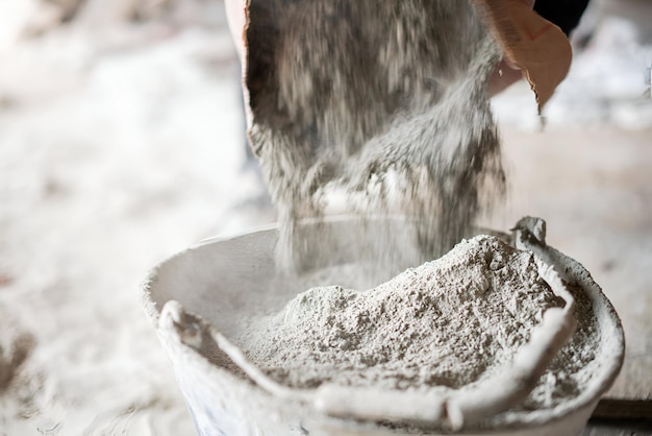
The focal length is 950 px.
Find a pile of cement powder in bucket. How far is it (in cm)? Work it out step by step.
Location: (425, 327)
Endpoints: (241, 342), (591, 314)
Span in pixels = sqrt((591 - 241)**2 + (342 - 314)**2) = 351 px
Physical span ~ 23.0 cm
Depth = focal length * physical span / span in pixels = 950 * 23.0 / 351 = 62.3 cm
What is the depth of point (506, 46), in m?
0.72
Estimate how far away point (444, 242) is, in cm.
81.3
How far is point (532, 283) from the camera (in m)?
0.64
